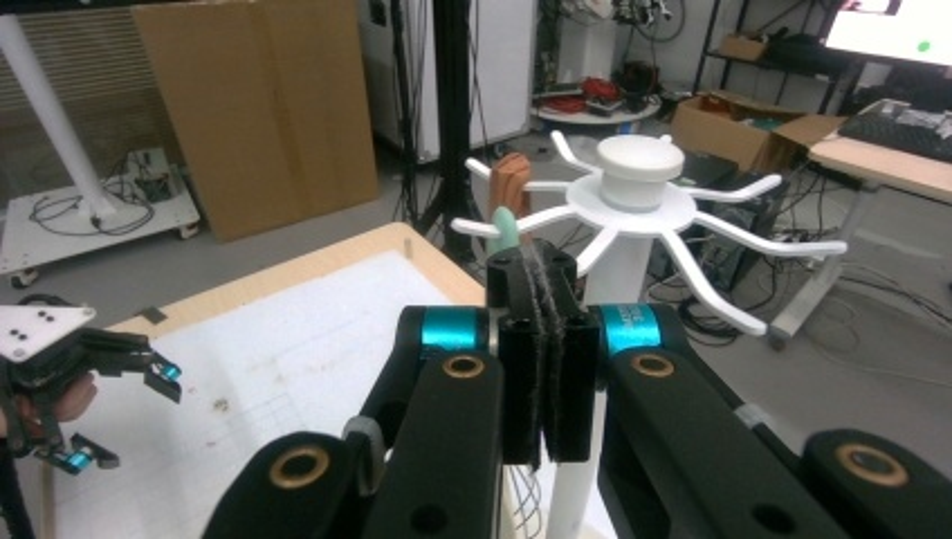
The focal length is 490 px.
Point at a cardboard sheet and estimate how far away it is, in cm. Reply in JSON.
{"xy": [259, 106], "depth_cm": 185.4}
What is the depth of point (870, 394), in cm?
139.1
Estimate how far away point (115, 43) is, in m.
2.254
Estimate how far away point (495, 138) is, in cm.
267.2
